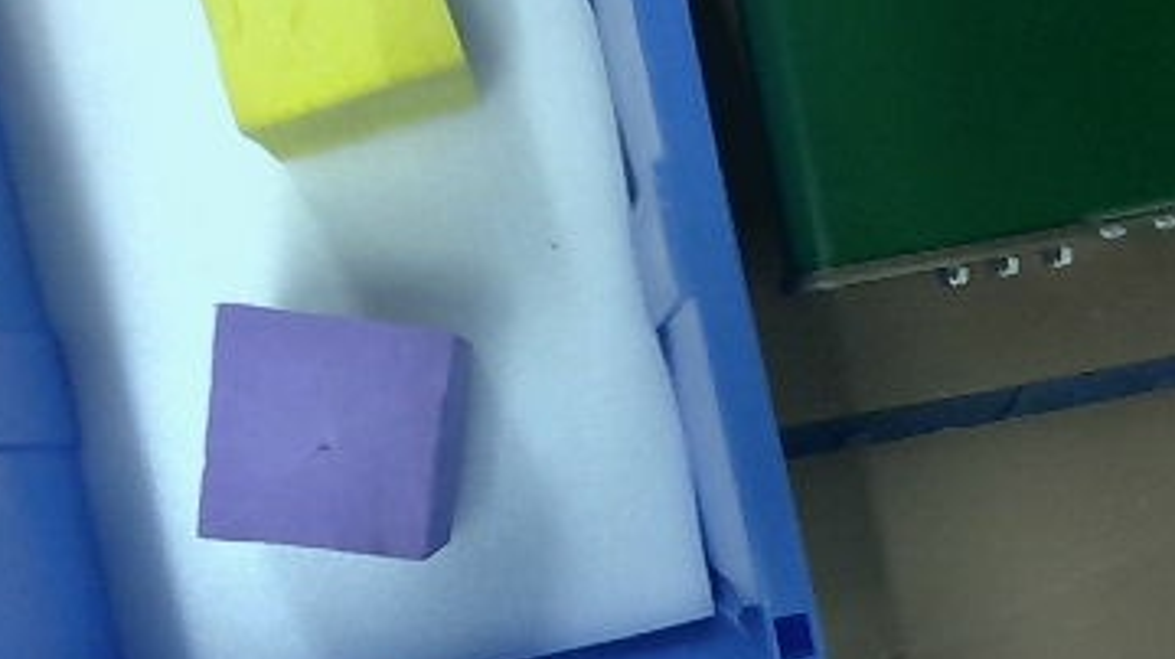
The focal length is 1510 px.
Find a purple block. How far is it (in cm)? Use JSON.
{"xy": [337, 415], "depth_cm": 36.2}
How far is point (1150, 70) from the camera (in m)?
0.380
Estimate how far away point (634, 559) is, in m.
0.414
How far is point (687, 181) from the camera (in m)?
0.330
